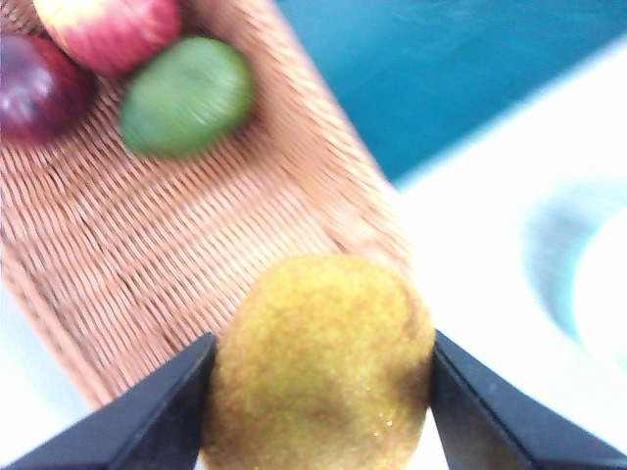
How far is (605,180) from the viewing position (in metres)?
0.320

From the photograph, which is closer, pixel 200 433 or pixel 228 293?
pixel 200 433

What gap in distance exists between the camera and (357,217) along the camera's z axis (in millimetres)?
261

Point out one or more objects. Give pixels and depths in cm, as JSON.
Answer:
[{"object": "golden oval fruit", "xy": [319, 368], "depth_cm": 9.2}]

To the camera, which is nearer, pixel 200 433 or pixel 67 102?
pixel 200 433

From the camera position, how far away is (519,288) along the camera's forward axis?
315 mm

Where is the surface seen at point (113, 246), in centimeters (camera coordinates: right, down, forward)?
(-13.3, 0.7, 28.5)

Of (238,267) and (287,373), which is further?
(238,267)

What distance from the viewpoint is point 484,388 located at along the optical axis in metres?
0.088

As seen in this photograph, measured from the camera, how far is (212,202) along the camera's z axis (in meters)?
0.292

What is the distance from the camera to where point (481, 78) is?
0.313 metres

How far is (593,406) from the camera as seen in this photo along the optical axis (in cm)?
31.8

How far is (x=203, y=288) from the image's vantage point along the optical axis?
290 mm

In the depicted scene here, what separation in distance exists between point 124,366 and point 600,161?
13.57 inches

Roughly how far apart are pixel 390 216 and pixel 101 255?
0.182m

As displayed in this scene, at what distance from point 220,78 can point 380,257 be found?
0.442 ft

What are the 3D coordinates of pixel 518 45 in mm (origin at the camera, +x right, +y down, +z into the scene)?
(139, -134, 315)

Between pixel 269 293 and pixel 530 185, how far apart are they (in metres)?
0.273
